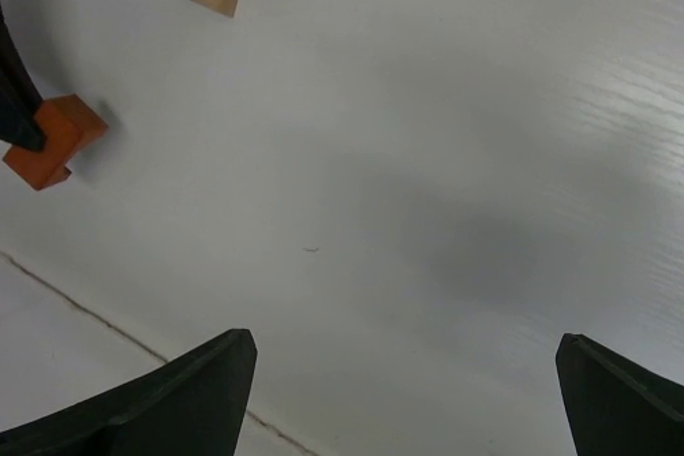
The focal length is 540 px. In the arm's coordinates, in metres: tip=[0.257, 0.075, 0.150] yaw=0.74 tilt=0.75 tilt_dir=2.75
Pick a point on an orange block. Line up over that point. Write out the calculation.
Orange block: pixel (68, 123)
Going straight down, the gripper lands at: (515, 255)
Gap right in the picture ~ -0.282 m
Gap up in the picture ~ 0.079 m
Picture right, in the arm's axes = (cos(yaw), sin(yaw)) = (cos(0.74), sin(0.74)) = (0.738, 0.674)
Picture up, in the arm's axes = (-sin(yaw), cos(yaw)) = (-0.674, 0.738)
Move = gap right * picture right + gap up * picture up = -0.282 * (0.738, 0.674) + 0.079 * (-0.674, 0.738) = (-0.261, -0.132) m
New position = tip + move = (0.257, 0.075) + (-0.261, -0.132) = (-0.004, -0.057) m
Distance to move = sqrt((-0.261)**2 + (-0.132)**2) = 0.292 m
Lined up before the move (within 0.02 m)? 0.292 >= 0.02, so no
